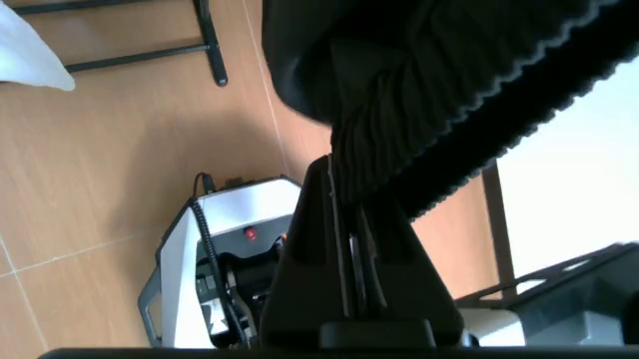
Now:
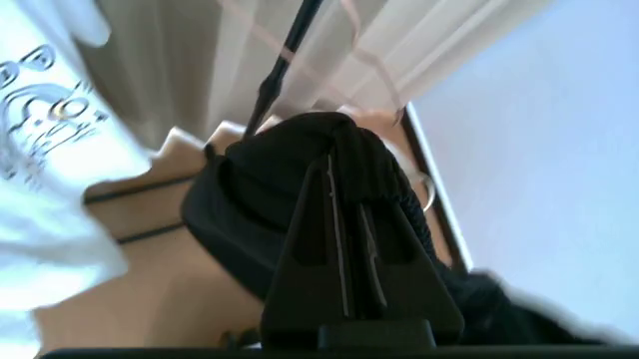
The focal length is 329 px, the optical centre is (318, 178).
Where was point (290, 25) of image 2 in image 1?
out of view
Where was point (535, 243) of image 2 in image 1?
[590, 111]
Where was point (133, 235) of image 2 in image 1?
[97, 62]
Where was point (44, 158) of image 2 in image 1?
out of view
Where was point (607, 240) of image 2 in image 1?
out of view
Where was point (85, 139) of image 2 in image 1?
out of view
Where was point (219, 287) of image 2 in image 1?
[203, 133]
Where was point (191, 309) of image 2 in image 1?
[172, 153]
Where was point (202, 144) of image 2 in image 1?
out of view
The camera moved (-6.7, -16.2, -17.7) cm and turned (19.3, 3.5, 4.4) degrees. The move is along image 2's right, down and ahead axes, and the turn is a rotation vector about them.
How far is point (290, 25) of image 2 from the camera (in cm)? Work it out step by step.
Same point in image 1: out of view, so can't triangulate
Estimated depth ≈ 75.8 cm
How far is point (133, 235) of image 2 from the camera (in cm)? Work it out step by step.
Same point in image 1: (97, 62)
Lens distortion: small
With the camera's turn undone = (97, 62) rotated by (-19.3, -3.5, -4.4) degrees = (75, 192)
Parallax in x = 75 - 133 = -58 px
Pixels from centre = 75 - 318 = -243 px
Depth = (focal length · move right - pixels from centre · move ahead) / parallax = (329 · (-6.7) - (-243) · (-17.7)) / (-58) = (-2204.3 - 4301.1) / (-58) = -6505.4 / (-58) = 112.2 cm
